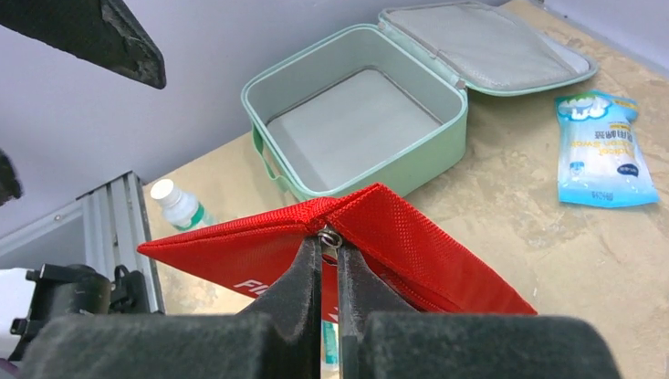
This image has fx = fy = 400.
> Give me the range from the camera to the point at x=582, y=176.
0.445 meters
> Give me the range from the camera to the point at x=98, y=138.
0.582 meters
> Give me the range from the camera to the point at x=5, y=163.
0.086 meters
